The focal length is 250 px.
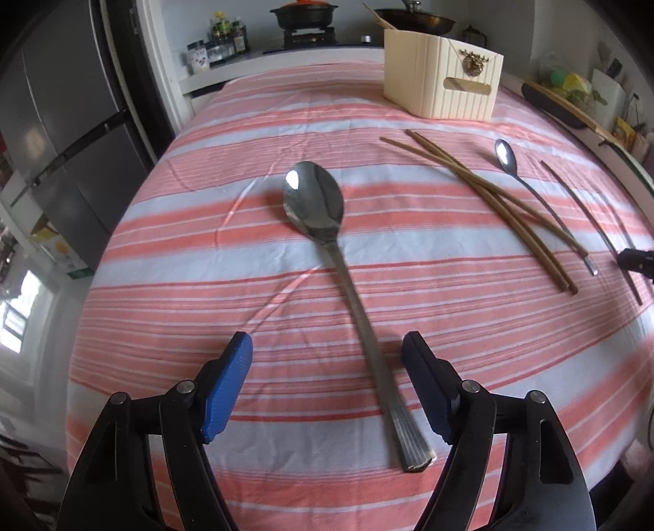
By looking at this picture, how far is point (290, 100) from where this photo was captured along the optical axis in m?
0.329

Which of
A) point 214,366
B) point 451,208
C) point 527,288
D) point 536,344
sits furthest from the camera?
point 451,208

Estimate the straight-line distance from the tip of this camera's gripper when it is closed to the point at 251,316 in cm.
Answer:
4.1

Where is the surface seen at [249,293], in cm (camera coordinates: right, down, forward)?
(-4.3, 1.3, 14.1)

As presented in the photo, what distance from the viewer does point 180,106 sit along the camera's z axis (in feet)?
1.742

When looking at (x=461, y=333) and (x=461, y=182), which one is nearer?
(x=461, y=333)

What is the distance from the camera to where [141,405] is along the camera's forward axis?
0.060m

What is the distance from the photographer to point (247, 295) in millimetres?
140

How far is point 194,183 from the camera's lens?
215 millimetres

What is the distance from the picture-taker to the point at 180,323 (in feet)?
0.427

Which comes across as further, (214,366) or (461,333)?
(461,333)

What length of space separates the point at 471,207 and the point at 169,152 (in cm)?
36.0

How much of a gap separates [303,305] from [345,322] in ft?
0.081

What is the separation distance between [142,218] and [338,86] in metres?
0.388

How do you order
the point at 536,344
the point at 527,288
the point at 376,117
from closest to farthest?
1. the point at 536,344
2. the point at 527,288
3. the point at 376,117

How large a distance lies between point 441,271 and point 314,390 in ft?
0.326

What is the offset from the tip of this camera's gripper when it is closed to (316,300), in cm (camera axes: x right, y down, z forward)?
(-0.4, -1.8, 0.5)

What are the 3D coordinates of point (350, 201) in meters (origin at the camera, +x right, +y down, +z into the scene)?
(0.019, -0.050, 0.180)

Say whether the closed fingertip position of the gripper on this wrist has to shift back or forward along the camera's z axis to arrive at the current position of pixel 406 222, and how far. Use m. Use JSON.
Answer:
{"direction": "forward", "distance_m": 0.035}

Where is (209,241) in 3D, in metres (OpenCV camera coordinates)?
(-0.083, -0.021, 0.167)

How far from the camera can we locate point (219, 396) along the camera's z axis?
7.4 cm

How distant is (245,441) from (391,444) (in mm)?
66

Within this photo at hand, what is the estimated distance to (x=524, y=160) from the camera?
0.734 ft

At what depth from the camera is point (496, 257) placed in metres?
0.145

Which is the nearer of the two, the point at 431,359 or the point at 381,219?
the point at 431,359

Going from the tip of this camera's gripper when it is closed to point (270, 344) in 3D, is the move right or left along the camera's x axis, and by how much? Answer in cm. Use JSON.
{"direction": "left", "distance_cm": 2.7}

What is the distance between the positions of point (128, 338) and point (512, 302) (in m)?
0.245
